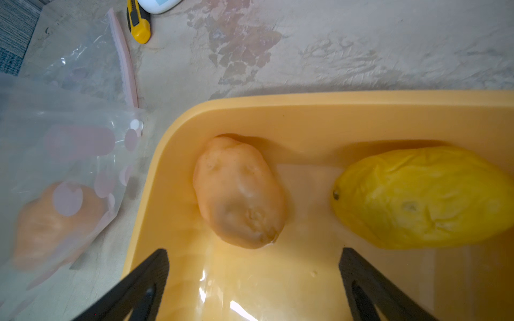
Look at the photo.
What's the grasp width for the tan potato at (239, 191)? Answer in m.
0.063 m

real length of the tan potato at (239, 191)? Answer in m.
0.091 m

Depth of the yellow potato at (423, 197) from the viewer? Answer in m.
0.097 m

Could you work out the distance between the yellow potato at (423, 197) and the tan potato at (239, 191)? Answer in m.
0.108 m

In this picture, how far from the camera is the tan potato at (239, 191)? Answer in m.
0.133 m

